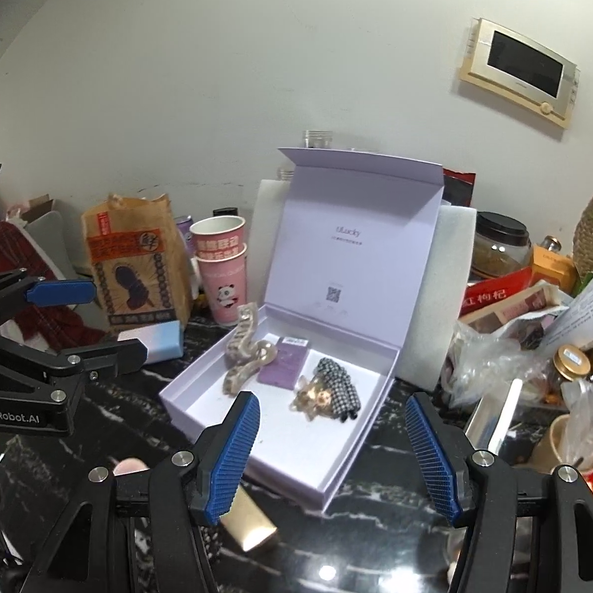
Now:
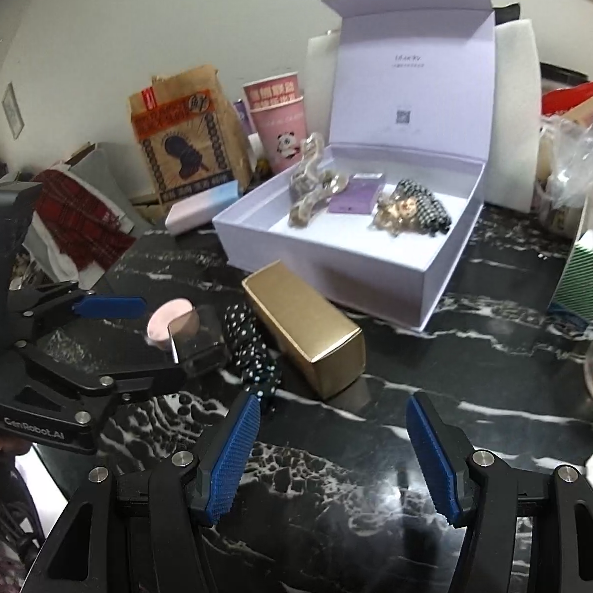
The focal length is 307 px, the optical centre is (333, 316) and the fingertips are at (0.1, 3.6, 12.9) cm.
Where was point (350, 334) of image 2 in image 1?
[269, 533]
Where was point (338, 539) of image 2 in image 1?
out of view
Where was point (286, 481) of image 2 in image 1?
out of view
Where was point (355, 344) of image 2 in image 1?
[273, 537]
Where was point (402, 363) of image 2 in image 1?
[308, 536]
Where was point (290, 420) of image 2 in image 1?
[230, 570]
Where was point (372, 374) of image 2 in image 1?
[285, 543]
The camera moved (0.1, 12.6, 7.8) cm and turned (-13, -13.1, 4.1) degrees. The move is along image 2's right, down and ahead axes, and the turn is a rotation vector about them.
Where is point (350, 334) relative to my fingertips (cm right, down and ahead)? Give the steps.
Match in image 1: (269, 533)
Lens distortion: too large to triangulate
Depth ≈ 17.8 cm
Right of the camera = (x - centre x) × depth / focal length = (350 - 333) × 17.8 / 307 = 1.0 cm
Down from the camera = (y - centre y) × depth / focal length = (334 - 316) × 17.8 / 307 = 1.0 cm
From the fingertips = (right, down, depth) - fingertips = (1.0, 1.0, 17.8) - (0.1, 3.6, 12.9) = (0.9, -2.6, 4.9) cm
Would closing now pinch that exact spot? no
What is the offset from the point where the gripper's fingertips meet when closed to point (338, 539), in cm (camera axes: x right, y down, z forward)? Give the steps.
Match in image 1: out of view, so can't triangulate
Depth ≈ 14.0 cm
Right of the camera ≈ 0.3 cm
Down from the camera ≈ 12.6 cm
From the fingertips = (right, down, depth) - fingertips = (0.3, 12.6, 14.0) - (0.1, 3.6, 12.9) = (0.2, 9.0, 1.1) cm
Would closing now pinch that exact spot? no
